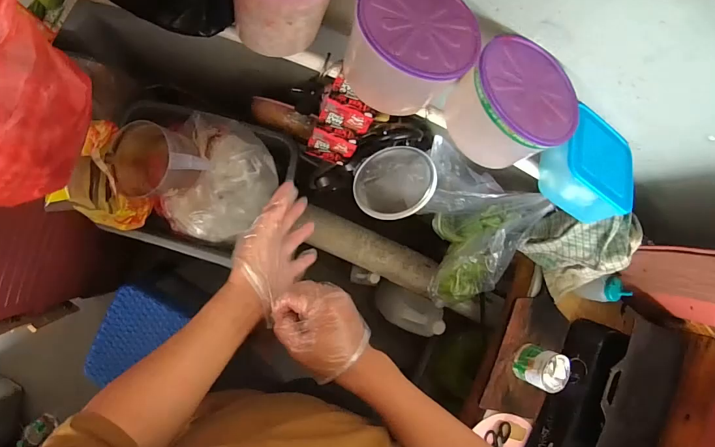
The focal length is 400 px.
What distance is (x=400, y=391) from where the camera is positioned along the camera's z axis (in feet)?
1.259

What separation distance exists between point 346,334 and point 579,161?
380 millimetres

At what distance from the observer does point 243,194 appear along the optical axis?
73.9 cm

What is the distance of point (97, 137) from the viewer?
602mm

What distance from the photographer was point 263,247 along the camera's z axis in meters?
0.419

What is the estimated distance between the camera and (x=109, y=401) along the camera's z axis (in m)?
0.318

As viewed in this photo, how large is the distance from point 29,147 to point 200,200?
56.0 centimetres

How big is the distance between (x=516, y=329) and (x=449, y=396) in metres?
0.651

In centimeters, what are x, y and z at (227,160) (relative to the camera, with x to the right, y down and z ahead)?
(-24.6, -12.8, 74.8)

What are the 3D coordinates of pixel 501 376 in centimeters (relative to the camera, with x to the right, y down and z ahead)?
(30.2, 28.9, 73.1)

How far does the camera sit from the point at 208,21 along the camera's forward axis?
44.6cm

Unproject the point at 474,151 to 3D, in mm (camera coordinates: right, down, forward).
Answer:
(167, -104, 546)

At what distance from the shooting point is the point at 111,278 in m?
0.987

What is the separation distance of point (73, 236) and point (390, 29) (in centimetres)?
80.1

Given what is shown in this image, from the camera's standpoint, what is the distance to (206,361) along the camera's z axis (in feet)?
1.223

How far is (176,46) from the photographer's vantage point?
80.9 centimetres
